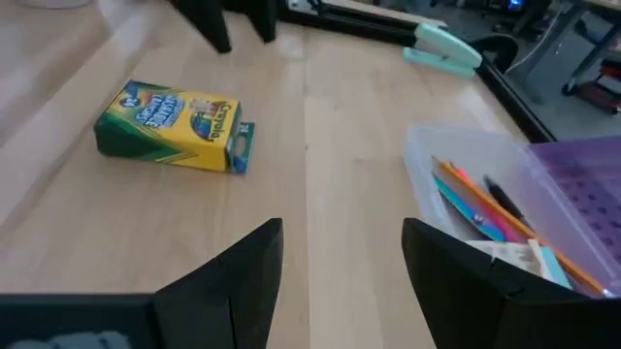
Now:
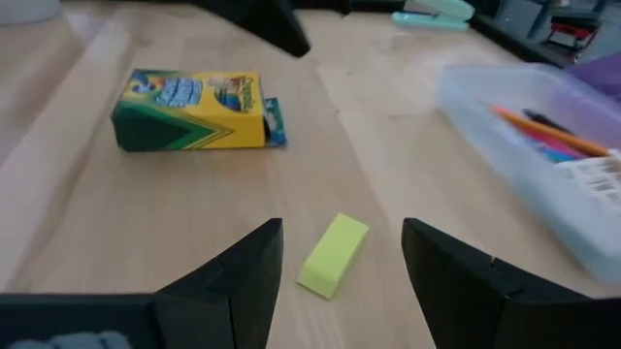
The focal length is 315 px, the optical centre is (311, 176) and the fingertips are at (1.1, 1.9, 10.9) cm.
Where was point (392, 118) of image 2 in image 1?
[357, 162]
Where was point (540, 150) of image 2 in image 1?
[477, 223]
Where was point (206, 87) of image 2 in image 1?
[186, 109]
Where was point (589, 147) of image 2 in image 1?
[523, 230]
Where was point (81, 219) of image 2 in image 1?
[47, 214]
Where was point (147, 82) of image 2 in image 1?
[134, 97]
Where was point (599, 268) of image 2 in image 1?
out of view
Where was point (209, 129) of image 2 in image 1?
[176, 150]
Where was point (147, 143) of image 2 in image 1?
[123, 153]
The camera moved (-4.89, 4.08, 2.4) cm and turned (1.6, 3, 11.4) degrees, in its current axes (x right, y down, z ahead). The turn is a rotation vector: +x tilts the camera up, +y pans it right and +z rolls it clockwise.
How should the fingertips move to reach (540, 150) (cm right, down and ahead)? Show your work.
Same point in image 1: (477, 223)
Lens distortion: small
Corrected for the turn = (477, 223) rotated by (-1.6, -3, -11.4) degrees = (464, 199)
Shift in x = 464 - 540 = -76 px
Pixels from centre = 464 - 311 = 153 px
Depth = (focal length * move right - pixels from centre * move ahead) / shift = (315 * (-4.89) - 153 * 2.4) / (-76) = (-1540.35 - 367.2) / (-76) = -1907.55 / (-76) = 25.1 cm
Right of the camera: about 18.5 cm
Down from the camera: about -2.1 cm
Offset = (right, down, depth) - fingertips = (18.5, -2.1, 25.1) - (1.1, 1.9, 10.9) = (17.4, -4.0, 14.2) cm
Between the fingers? no
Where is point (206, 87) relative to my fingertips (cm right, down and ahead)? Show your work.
Same point in image 1: (186, 109)
Lens distortion: small
Corrected for the turn = (186, 109) rotated by (-1.6, -3, -11.4) degrees = (157, 145)
Shift in y = 145 - 87 = 58 px
Pixels from centre = 145 - 176 = -31 px
Depth = (focal length * move down - pixels from centre * move ahead) / shift = (315 * 4.08 - (-31) * 2.4) / 58 = (1285.2 - (-74.4)) / 58 = 1359.6 / 58 = 23.4 cm
Right of the camera = (x - centre x) * depth / focal length = (206 - 311) * 23.4 / 315 = -7.8 cm
Down from the camera = (y - centre y) * depth / focal length = (87 - 176) * 23.4 / 315 = -6.6 cm
Offset = (right, down, depth) - fingertips = (-7.8, -6.6, 23.4) - (1.1, 1.9, 10.9) = (-8.9, -8.5, 12.5) cm
Between the fingers? no
